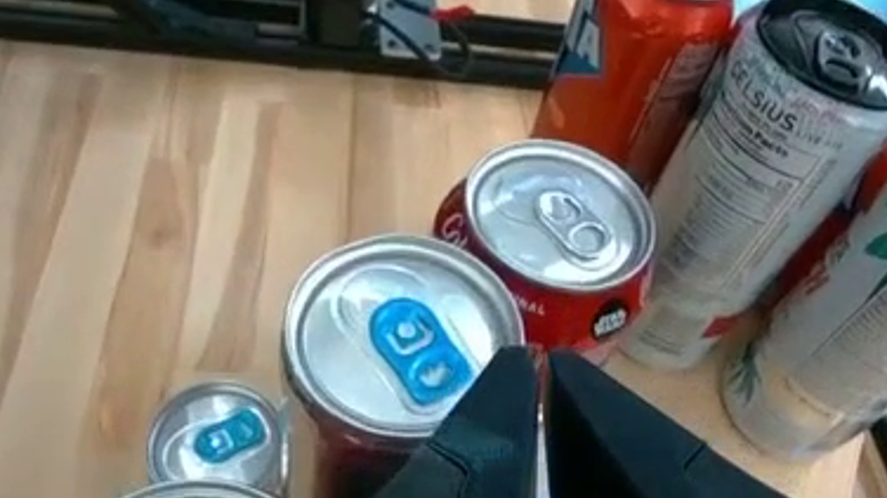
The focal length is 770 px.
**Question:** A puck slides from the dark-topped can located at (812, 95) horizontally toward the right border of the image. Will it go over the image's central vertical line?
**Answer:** No

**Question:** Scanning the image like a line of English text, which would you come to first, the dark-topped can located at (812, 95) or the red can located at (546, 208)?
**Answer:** The red can

